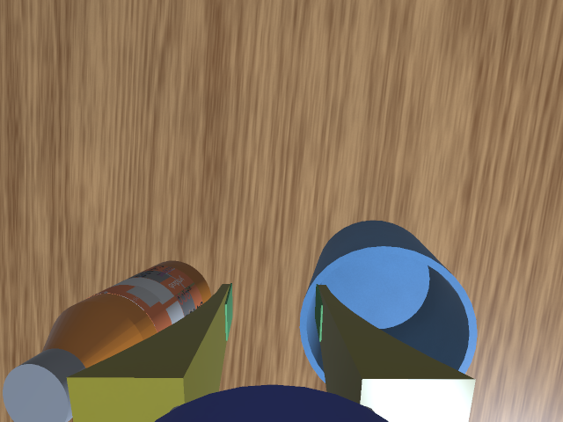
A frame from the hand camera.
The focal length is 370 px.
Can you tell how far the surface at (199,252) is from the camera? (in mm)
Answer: 257
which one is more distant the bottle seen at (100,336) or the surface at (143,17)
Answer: surface at (143,17)
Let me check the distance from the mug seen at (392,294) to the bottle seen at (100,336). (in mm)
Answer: 164
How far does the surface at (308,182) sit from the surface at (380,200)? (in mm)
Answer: 46
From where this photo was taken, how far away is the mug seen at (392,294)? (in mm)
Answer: 232
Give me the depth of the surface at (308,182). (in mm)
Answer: 238
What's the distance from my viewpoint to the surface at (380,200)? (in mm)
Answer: 231
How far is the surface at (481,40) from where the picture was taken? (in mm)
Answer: 211
